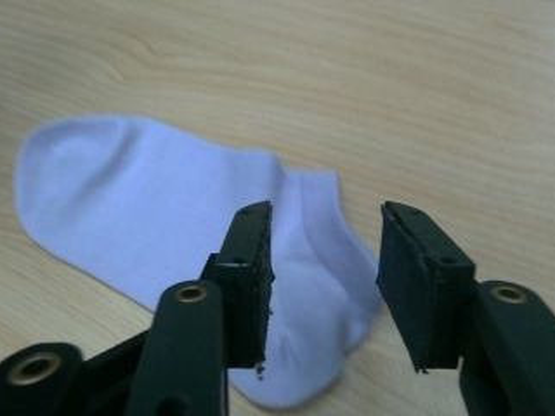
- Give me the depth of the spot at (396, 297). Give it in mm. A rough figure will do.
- 87mm
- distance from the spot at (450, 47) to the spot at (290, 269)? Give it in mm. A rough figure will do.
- 171mm
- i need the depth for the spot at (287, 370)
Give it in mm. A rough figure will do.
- 129mm
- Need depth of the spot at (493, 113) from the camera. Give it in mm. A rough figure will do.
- 189mm
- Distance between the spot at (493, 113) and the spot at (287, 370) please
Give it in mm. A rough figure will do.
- 162mm
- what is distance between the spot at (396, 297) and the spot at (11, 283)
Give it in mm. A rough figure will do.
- 157mm
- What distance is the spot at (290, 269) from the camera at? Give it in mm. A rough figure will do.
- 149mm
